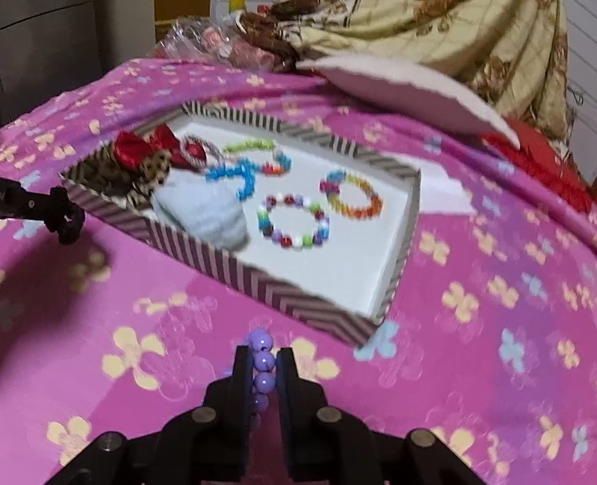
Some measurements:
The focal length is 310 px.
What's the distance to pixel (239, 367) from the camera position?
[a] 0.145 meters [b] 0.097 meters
[b]
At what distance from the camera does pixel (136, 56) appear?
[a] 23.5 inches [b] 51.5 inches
[b]
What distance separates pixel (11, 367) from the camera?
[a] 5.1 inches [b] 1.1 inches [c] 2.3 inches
[a]
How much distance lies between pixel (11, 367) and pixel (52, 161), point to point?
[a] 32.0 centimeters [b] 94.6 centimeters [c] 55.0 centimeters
[a]
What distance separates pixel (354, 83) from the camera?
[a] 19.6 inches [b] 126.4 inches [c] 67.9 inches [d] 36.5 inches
[a]
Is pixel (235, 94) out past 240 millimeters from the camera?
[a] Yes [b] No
[a]
